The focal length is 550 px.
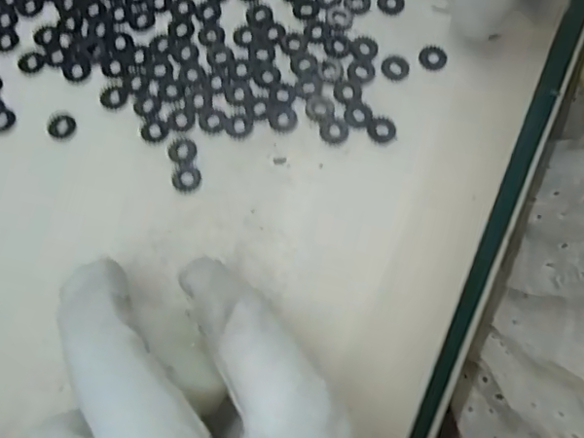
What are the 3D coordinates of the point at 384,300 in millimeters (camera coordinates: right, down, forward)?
(32, 28, 191)

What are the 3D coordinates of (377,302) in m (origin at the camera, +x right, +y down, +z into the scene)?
(0.029, 0.028, 0.191)

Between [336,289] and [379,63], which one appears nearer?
[336,289]

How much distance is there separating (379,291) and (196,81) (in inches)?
4.13

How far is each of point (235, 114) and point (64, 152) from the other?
0.07 meters

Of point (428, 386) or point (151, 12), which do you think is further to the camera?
point (151, 12)

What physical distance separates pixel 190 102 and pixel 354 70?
0.06 m

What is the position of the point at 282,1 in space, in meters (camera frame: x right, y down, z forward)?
(-0.004, -0.088, 0.222)

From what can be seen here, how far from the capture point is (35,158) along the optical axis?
0.672ft

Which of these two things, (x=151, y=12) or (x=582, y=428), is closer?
(x=151, y=12)

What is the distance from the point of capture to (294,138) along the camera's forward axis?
0.672 feet

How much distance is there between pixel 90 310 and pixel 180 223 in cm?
5.6

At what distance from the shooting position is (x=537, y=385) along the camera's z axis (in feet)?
1.00

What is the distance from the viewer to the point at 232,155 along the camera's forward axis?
20.4 centimetres

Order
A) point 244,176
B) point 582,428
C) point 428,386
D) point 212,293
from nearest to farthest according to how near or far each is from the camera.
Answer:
point 212,293
point 428,386
point 244,176
point 582,428

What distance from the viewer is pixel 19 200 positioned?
0.659 feet

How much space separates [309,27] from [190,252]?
0.326 ft

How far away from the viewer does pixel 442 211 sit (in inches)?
7.83

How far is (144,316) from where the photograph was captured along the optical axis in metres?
0.16

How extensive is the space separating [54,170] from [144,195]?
0.04m

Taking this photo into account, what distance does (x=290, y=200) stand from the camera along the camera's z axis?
0.20 meters

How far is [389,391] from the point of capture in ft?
0.58

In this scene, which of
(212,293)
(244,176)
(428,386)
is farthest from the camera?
(244,176)
